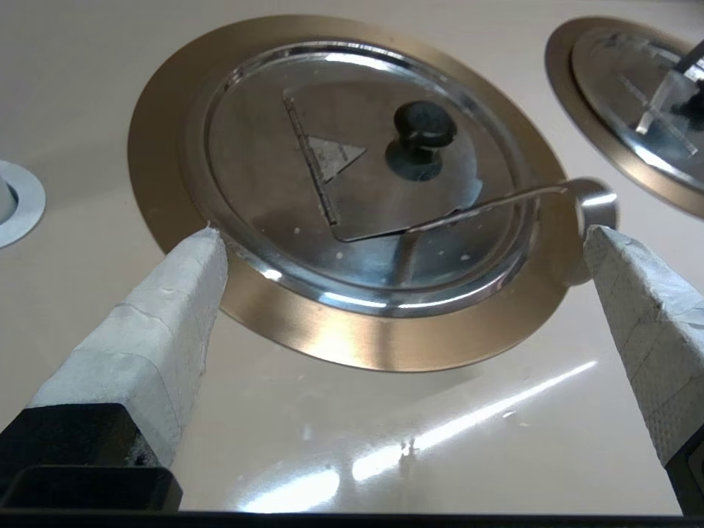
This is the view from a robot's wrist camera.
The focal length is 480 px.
1. Which is the more distant of the point at [689, 59] and the stainless lid at [262, 147]?
The point at [689, 59].
2. how far away is the point at [349, 344] from the camera in this shot
In millimeters, please.
About 243 mm.
